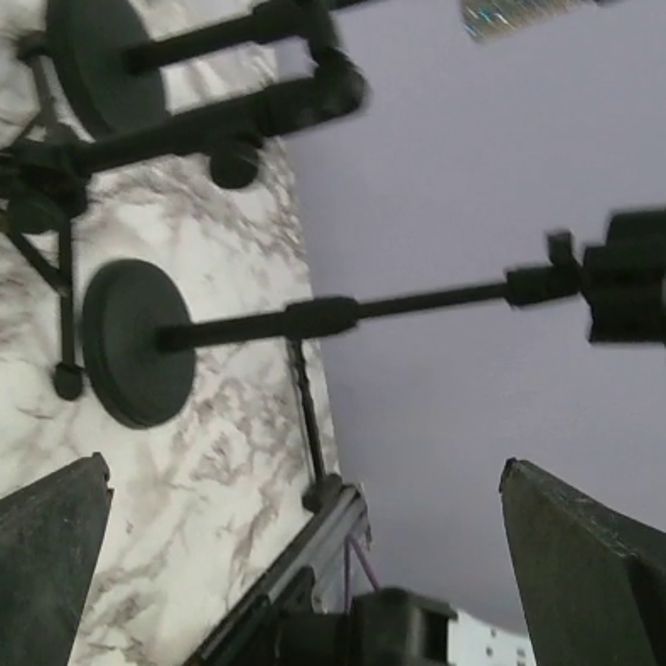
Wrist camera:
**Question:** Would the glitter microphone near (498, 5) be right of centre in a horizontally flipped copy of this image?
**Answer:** no

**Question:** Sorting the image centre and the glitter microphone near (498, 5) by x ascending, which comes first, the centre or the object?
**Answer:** the centre

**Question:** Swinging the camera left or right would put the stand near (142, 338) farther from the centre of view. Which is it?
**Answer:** right

